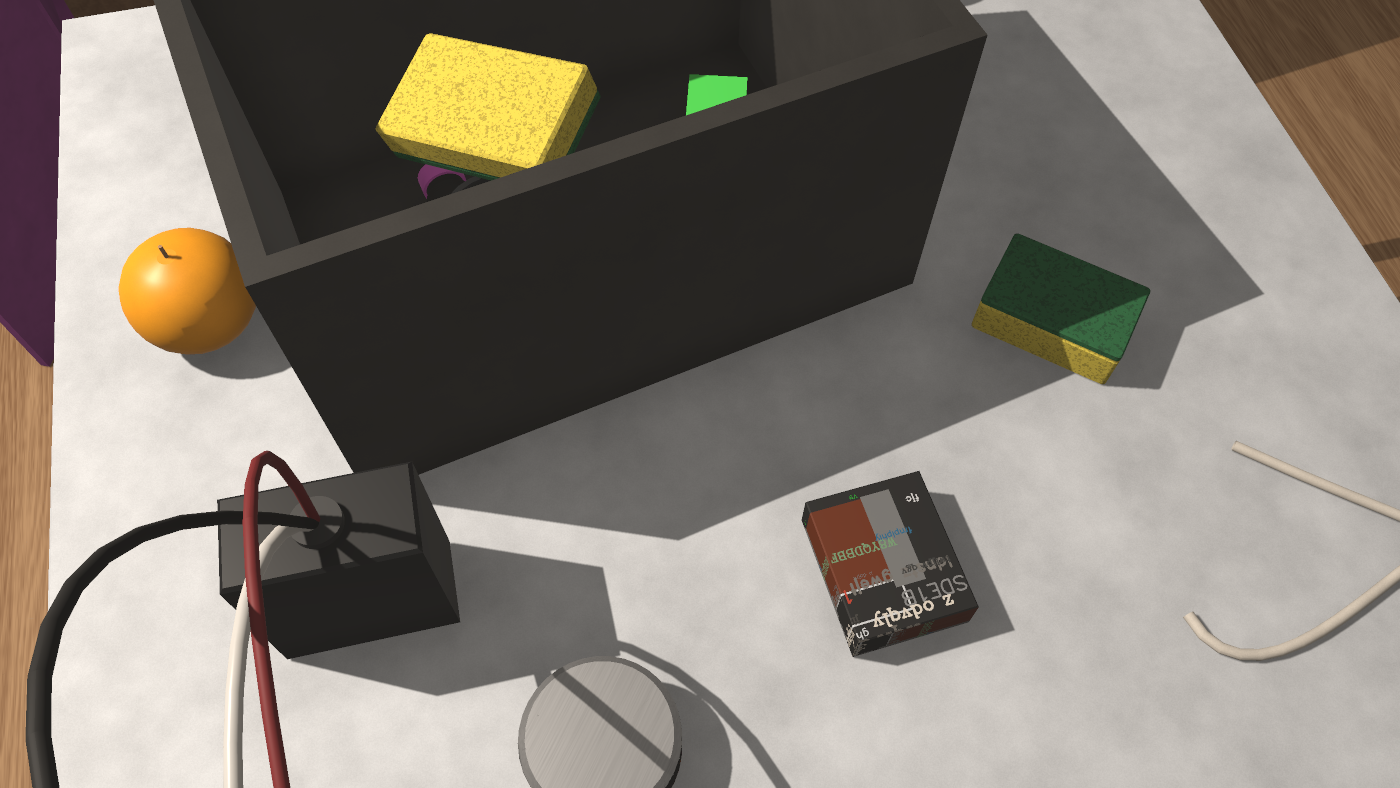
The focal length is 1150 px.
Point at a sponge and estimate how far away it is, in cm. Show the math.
Position in the image: (487, 108)
Endpoints: (395, 92), (583, 132)
Span in the image = sqrt((583 - 395)^2 + (132 - 92)^2) = 192 px
Physical span ≈ 11.7 cm
Distance = focal length * physical span / span in the image = 1150 * 11.7 / 192 = 70.1 cm
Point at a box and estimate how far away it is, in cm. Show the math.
Position in the image: (887, 563)
Endpoints: (861, 487), (917, 637)
Span in the image = sqrt((917 - 861)^2 + (637 - 487)^2) = 160 px
Physical span ≈ 9.0 cm
Distance = focal length * physical span / span in the image = 1150 * 9.0 / 160 = 64.7 cm
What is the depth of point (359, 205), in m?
0.80
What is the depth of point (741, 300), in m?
0.70
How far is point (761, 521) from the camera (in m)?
0.69
